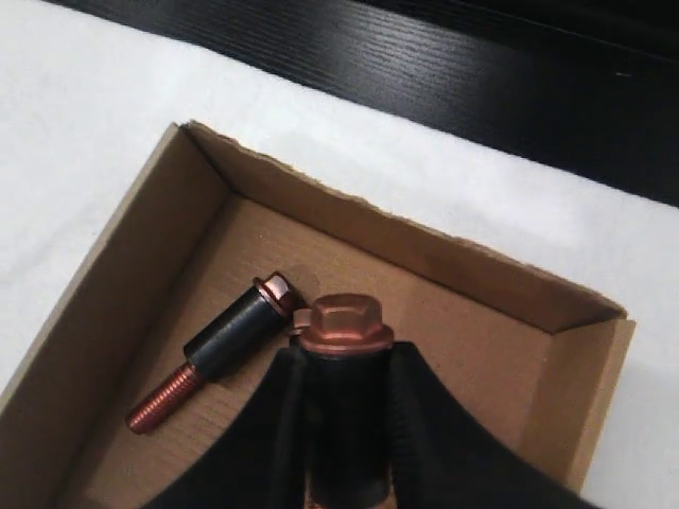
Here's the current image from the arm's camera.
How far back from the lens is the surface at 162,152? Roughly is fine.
Approx. 16 cm.

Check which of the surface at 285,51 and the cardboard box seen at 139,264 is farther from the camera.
The surface at 285,51.

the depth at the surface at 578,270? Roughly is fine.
Approx. 19 cm.

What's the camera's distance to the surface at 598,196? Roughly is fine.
Approx. 20 cm.

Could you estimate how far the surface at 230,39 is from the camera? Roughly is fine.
Approx. 23 cm.

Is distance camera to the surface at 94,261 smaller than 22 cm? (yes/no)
Yes.

